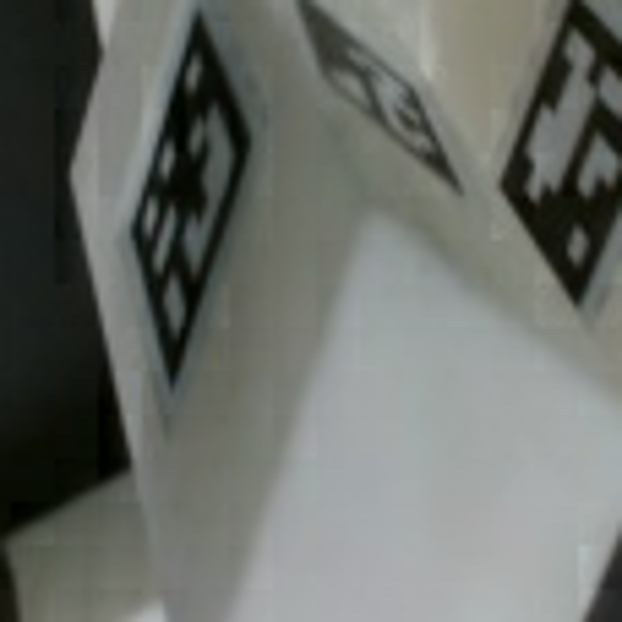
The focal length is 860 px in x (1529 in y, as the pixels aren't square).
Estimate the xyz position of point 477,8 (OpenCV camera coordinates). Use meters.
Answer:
(0.029, -0.029, 0.147)

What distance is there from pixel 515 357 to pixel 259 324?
0.084 ft

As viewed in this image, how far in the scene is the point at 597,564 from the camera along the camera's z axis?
92 millimetres

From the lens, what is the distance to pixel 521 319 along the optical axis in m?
0.084

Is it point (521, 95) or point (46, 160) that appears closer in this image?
point (521, 95)

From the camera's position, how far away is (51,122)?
0.171m

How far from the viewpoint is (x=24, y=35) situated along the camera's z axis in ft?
0.543

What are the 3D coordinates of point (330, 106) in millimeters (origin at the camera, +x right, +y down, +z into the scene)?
(2, -12, 88)

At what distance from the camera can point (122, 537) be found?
7.20 inches

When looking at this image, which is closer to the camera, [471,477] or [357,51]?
[471,477]

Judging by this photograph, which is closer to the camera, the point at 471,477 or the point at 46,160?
the point at 471,477

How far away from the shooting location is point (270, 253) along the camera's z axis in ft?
0.291

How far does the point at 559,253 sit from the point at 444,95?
33 mm

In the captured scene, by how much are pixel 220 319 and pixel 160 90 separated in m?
0.027

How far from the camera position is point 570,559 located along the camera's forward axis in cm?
9.1

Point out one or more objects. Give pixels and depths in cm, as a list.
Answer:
- leg [362, 351]: 8.0 cm

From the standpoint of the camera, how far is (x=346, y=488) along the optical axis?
0.084 m
